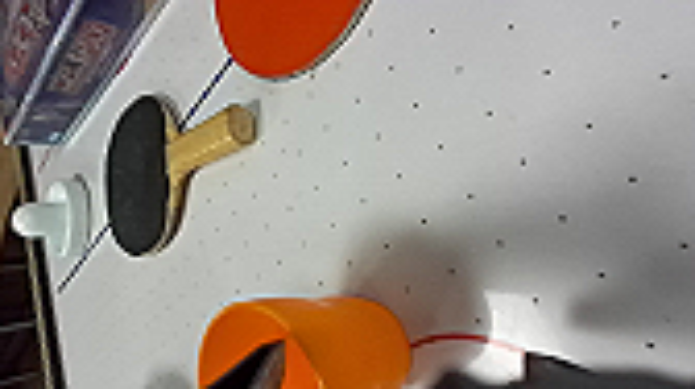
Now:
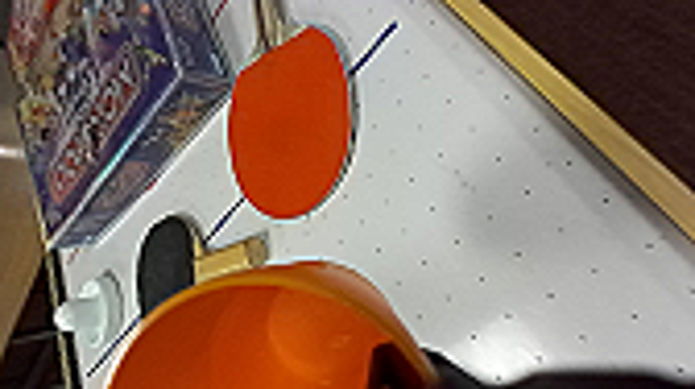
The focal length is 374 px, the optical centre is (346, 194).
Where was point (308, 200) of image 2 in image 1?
[314, 48]
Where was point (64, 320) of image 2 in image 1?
[22, 224]
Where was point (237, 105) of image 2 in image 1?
out of view
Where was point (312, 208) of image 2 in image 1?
[319, 59]
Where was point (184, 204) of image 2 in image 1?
[159, 82]
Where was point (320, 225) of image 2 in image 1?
[330, 80]
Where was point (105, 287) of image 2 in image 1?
[72, 192]
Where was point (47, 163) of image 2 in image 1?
[2, 38]
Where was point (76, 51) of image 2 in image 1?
out of view
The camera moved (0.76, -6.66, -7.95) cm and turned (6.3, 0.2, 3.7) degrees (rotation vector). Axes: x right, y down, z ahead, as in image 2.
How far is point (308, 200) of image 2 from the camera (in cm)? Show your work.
In image 1: (314, 48)
Lens distortion: small
Without the rotation = (314, 48) rotated by (-6.3, -0.2, -3.7) degrees = (306, 96)
Parallax in y = 96 - 200 = -104 px
Pixels from centre = 96 - 194 = -98 px
Depth = (focal length * move down - pixels from centre * move ahead) / parallax = (374 * (-6.66) - (-98) * (-7.95)) / (-104) = (-2490.84 - 779.1) / (-104) = -3269.94 / (-104) = 31.4 cm
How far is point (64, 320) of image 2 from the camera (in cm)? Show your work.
In image 1: (22, 224)
Lens distortion: small
Without the rotation = (22, 224) rotated by (-6.3, -0.2, -3.7) degrees = (18, 288)
Parallax in x = 18 - 64 = -46 px
Pixels from centre = 18 - 346 = -328 px
Depth = (focal length * move right - pixels from centre * move ahead) / parallax = (374 * 0.76 - (-328) * (-7.95)) / (-46) = (284.24 - 2607.6) / (-46) = -2323.36 / (-46) = 50.5 cm
